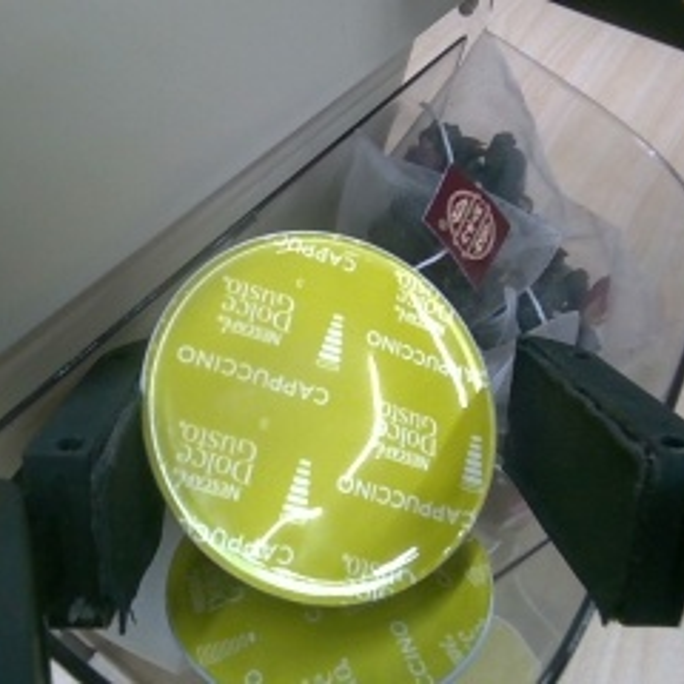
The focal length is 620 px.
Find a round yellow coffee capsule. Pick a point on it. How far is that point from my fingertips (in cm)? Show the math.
Where the fingertips would meet: at (335, 383), depth ≈ 11.4 cm
Round yellow coffee capsule: at (320, 417), depth ≈ 7.7 cm
Ahead = object depth - fingertip depth = 7.7 - 11.4 = -3.7 cm
Right of the fingertips ≈ -0.5 cm
Down from the fingertips ≈ 0.2 cm
Distance = √(ahead² + right² + down²) = √((-3.7)² + (-0.5)² + 0.2²) = 3.7 cm
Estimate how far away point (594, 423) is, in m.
0.074
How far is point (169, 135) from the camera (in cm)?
8.8
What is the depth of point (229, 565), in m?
0.069
